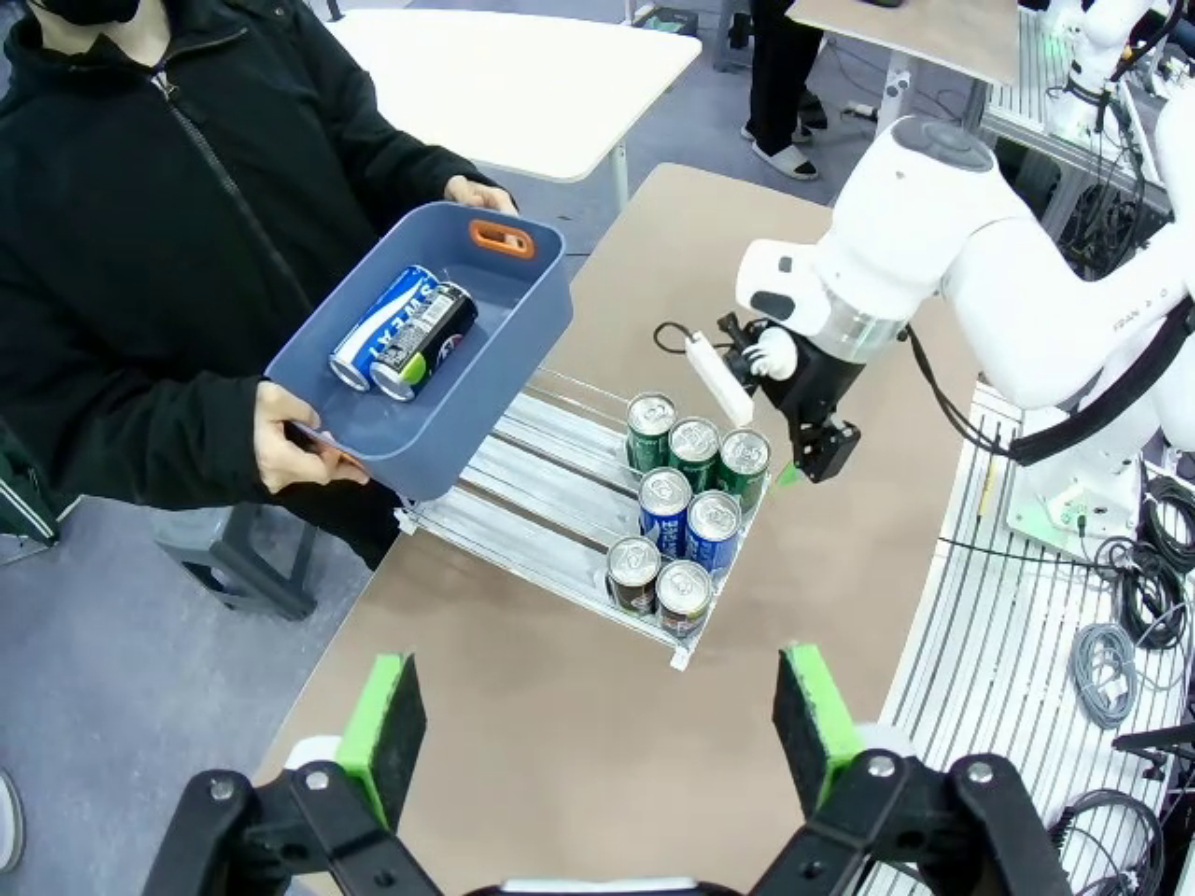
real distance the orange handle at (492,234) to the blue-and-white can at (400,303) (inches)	4.6
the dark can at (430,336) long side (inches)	4.8
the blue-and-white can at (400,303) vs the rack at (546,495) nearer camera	blue-and-white can
